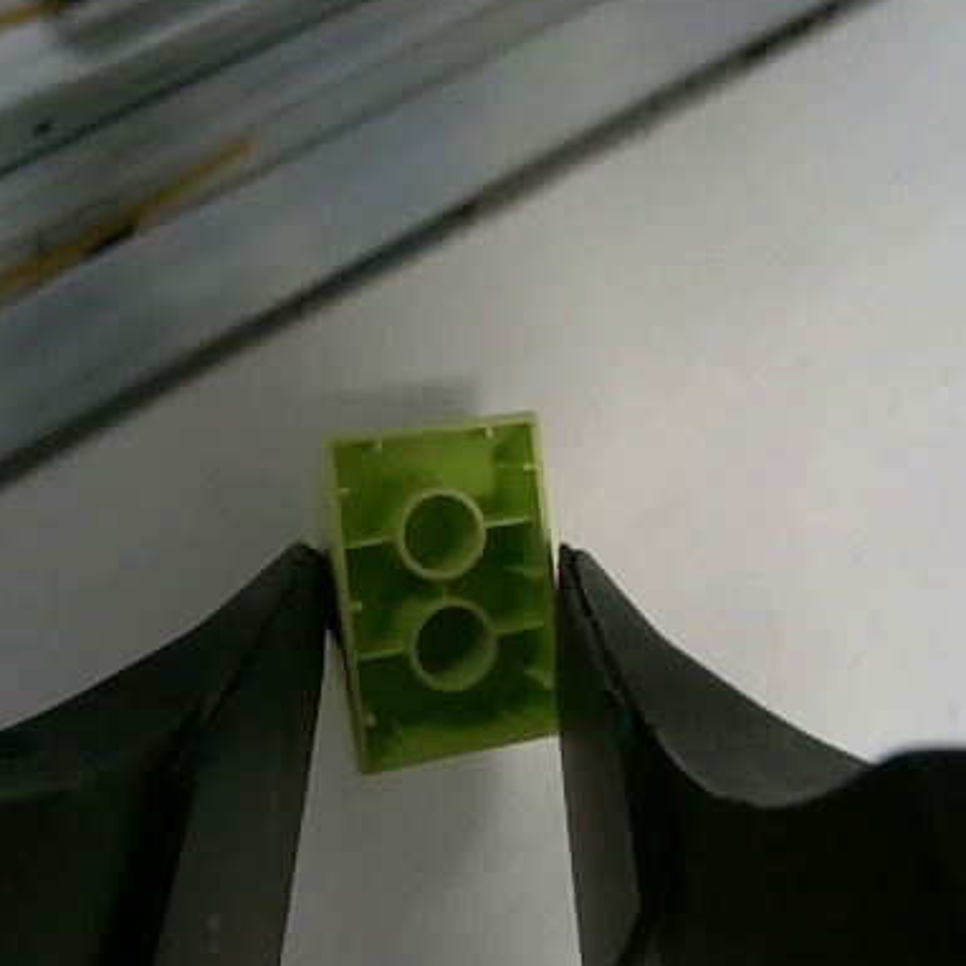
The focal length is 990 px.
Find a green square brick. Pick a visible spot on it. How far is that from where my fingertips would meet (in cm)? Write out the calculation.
Where the fingertips would meet: pixel (441, 572), depth ~ 14.9 cm
Green square brick: pixel (441, 537), depth ~ 14.2 cm
Forward = object depth - fingertip depth = 14.2 - 14.9 = -0.7 cm
Right of the fingertips ~ 0.0 cm
Down from the fingertips ~ -0.6 cm
Total distance = sqrt(forward**2 + right**2 + down**2) = sqrt((-0.7)**2 + 0.0**2 + (-0.6)**2) = 0.9 cm
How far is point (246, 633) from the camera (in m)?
0.11
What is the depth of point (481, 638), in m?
0.14
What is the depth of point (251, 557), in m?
0.16
